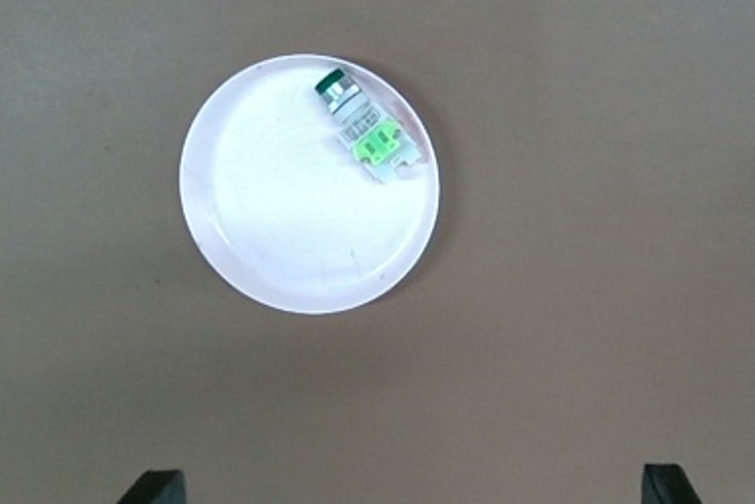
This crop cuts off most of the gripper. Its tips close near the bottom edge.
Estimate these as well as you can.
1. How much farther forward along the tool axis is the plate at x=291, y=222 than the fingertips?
~0.401 meters
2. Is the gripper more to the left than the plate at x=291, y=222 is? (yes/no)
no
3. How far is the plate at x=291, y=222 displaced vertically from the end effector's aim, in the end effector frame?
0.005 meters up
